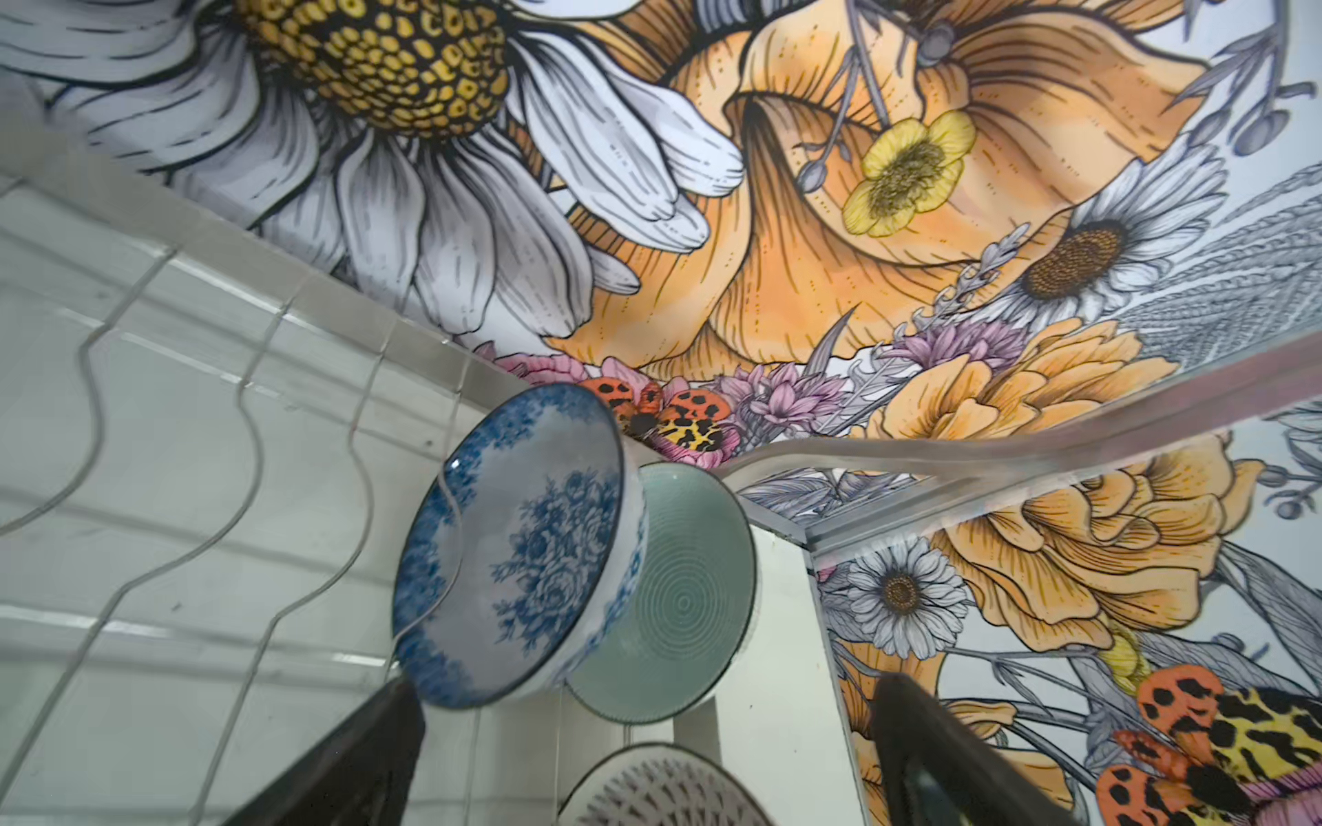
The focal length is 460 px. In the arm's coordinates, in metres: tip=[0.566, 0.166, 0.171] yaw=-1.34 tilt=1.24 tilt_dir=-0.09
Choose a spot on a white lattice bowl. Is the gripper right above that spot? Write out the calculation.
White lattice bowl: at (658, 787)
Going straight down, the gripper lands at: (384, 759)
Gap right in the picture ~ 0.084 m
Gap up in the picture ~ -0.010 m
Picture right, in the arm's axes = (cos(yaw), sin(yaw)) = (cos(-1.34), sin(-1.34)) = (0.229, -0.973)
Picture up, in the arm's axes = (-sin(yaw), cos(yaw)) = (0.973, 0.229)
Move = gap right * picture right + gap up * picture up = 0.084 * (0.229, -0.973) + (-0.010) * (0.973, 0.229) = (0.010, -0.084) m
New position = tip + move = (0.566, 0.166) + (0.010, -0.084) = (0.576, 0.082) m
Length of the move = sqrt(0.010**2 + (-0.084)**2) = 0.085 m
Lined up (within 0.02 m)? 0.085 >= 0.02, so no
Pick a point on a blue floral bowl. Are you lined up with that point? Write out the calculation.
Blue floral bowl: at (522, 551)
Going straight down, the gripper lands at: (384, 759)
Gap right in the picture ~ 0.018 m
Gap up in the picture ~ 0.070 m
Picture right, in the arm's axes = (cos(yaw), sin(yaw)) = (cos(-1.34), sin(-1.34)) = (0.229, -0.973)
Picture up, in the arm's axes = (-sin(yaw), cos(yaw)) = (0.973, 0.229)
Move = gap right * picture right + gap up * picture up = 0.018 * (0.229, -0.973) + 0.070 * (0.973, 0.229) = (0.072, -0.001) m
New position = tip + move = (0.566, 0.166) + (0.072, -0.001) = (0.638, 0.165) m
Length of the move = sqrt(0.072**2 + (-0.001)**2) = 0.072 m
Lined up (within 0.02 m)? 0.072 >= 0.02, so no
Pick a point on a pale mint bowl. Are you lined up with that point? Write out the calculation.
Pale mint bowl: at (680, 601)
Going straight down, the gripper lands at: (384, 759)
Gap right in the picture ~ 0.083 m
Gap up in the picture ~ 0.055 m
Picture right, in the arm's axes = (cos(yaw), sin(yaw)) = (cos(-1.34), sin(-1.34)) = (0.229, -0.973)
Picture up, in the arm's axes = (-sin(yaw), cos(yaw)) = (0.973, 0.229)
Move = gap right * picture right + gap up * picture up = 0.083 * (0.229, -0.973) + 0.055 * (0.973, 0.229) = (0.073, -0.068) m
New position = tip + move = (0.566, 0.166) + (0.073, -0.068) = (0.639, 0.098) m
Length of the move = sqrt(0.073**2 + (-0.068)**2) = 0.100 m
Lined up (within 0.02 m)? 0.100 >= 0.02, so no
